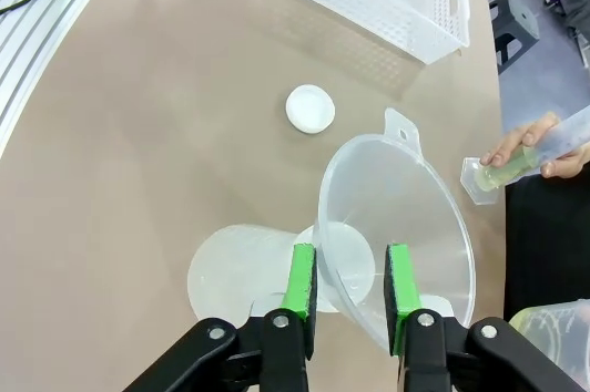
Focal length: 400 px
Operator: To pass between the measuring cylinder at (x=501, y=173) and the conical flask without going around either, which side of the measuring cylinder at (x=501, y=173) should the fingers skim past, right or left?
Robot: left
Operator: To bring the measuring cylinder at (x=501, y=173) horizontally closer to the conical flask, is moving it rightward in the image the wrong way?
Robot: yes
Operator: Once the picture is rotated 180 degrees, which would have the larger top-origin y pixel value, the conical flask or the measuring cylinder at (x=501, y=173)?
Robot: the measuring cylinder
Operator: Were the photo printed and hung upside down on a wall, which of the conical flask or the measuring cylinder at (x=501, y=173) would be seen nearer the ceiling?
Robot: the conical flask
